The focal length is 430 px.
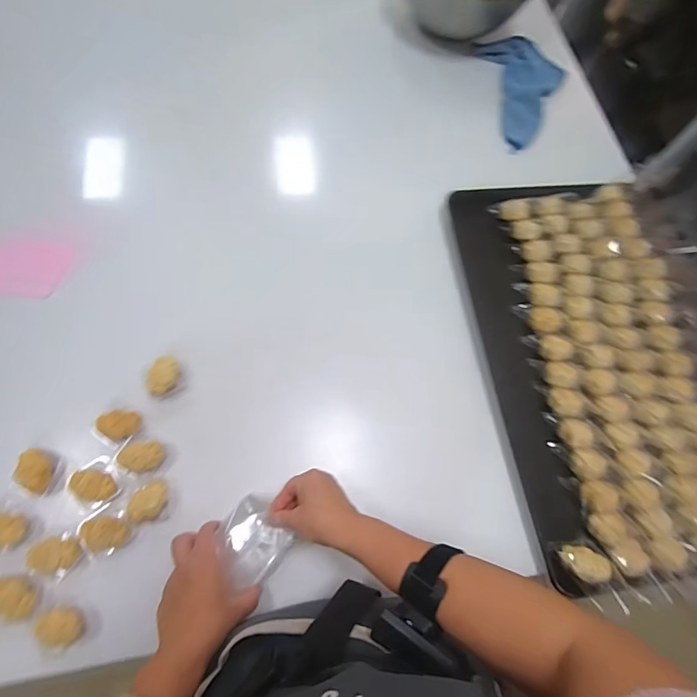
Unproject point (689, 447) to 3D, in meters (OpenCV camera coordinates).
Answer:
(0.474, 0.140, 0.622)

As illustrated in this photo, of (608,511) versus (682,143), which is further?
(682,143)

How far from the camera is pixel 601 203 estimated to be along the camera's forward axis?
2.501 ft

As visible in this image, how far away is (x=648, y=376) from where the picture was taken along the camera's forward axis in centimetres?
64.0

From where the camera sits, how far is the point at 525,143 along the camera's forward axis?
863mm

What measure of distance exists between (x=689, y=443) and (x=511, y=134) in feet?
2.020

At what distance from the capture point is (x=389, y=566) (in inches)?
15.87

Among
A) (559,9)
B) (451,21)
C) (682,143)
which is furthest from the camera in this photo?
(559,9)

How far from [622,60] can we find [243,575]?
7.220 feet

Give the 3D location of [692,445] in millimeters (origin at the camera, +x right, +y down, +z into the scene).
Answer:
(479, 136, 624)

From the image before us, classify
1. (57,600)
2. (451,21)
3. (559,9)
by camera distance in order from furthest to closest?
(559,9)
(451,21)
(57,600)

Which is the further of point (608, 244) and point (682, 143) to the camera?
point (682, 143)

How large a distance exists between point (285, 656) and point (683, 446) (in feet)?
1.959

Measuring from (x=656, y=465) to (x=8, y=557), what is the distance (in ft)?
2.735

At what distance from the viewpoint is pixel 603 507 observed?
0.562 m

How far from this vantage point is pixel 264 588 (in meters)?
0.504

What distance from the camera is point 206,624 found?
0.399m

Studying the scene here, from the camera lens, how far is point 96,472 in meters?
0.496

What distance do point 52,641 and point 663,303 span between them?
3.078 feet

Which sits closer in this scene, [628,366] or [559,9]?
[628,366]

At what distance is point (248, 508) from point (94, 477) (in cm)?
18.8

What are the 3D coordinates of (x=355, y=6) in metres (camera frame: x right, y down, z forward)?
(0.014, -0.815, 1.032)

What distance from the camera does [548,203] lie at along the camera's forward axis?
0.725 metres
